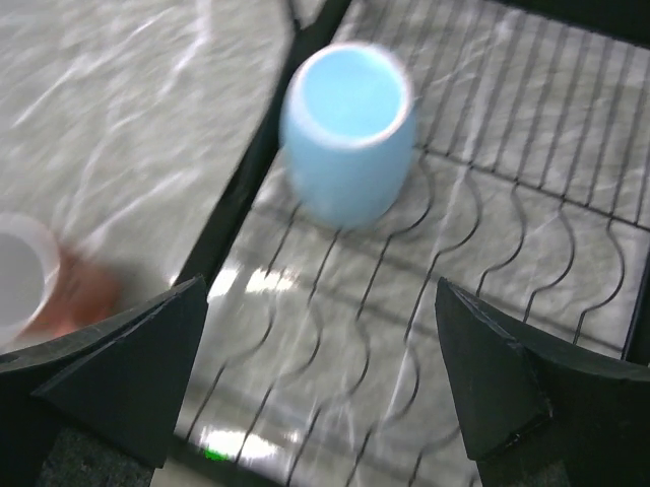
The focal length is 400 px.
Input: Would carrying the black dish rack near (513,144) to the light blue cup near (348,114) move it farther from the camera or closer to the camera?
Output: Closer
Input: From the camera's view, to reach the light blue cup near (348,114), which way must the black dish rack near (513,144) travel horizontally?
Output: Left
